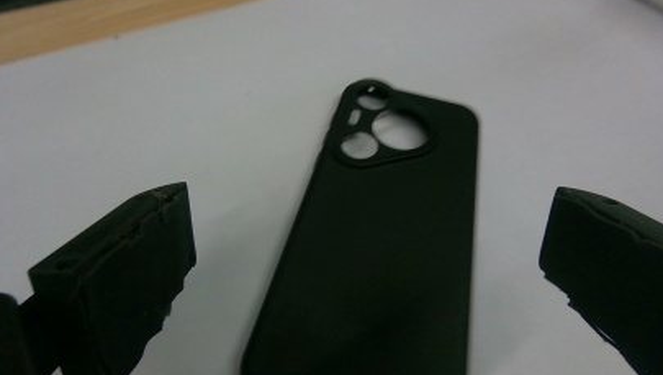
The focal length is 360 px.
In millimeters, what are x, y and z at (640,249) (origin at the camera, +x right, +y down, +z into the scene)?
(58, 12, 65)

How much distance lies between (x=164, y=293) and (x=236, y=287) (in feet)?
0.223

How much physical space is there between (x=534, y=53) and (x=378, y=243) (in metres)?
0.195

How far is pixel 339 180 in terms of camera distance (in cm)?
16.3

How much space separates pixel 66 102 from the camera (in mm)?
192

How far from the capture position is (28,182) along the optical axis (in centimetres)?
16.4

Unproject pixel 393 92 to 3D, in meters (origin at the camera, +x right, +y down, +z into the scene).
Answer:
(0.035, -0.053, 0.198)

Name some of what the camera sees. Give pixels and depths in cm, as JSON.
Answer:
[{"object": "black case", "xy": [380, 241], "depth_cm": 14.8}]

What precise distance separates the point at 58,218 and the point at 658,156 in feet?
1.013

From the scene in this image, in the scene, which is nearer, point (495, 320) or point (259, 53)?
point (495, 320)

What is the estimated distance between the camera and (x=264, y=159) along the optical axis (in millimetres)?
180

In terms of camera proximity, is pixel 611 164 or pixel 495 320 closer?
pixel 495 320

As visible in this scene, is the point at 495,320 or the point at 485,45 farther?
the point at 485,45

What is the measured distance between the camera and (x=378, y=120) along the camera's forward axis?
19.6 cm

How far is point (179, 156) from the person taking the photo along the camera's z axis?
17.8 cm

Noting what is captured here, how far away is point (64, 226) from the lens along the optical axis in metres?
0.153

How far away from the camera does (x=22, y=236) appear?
149mm

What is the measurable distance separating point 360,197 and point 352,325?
0.055 m
